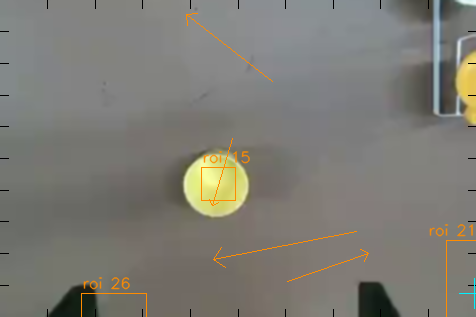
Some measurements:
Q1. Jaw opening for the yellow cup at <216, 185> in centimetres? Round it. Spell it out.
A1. eight centimetres

